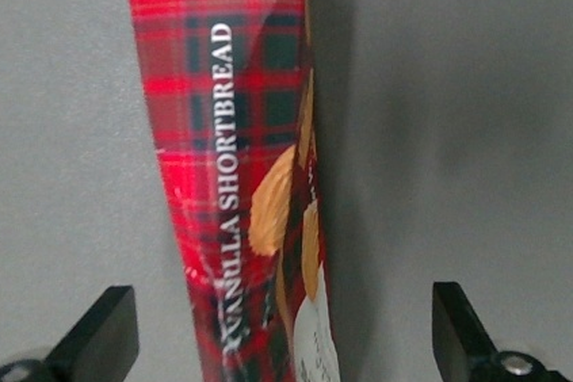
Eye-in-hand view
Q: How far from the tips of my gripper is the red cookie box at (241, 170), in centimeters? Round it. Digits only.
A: 6
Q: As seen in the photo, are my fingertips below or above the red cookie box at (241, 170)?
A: below
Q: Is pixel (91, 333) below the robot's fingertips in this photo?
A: yes
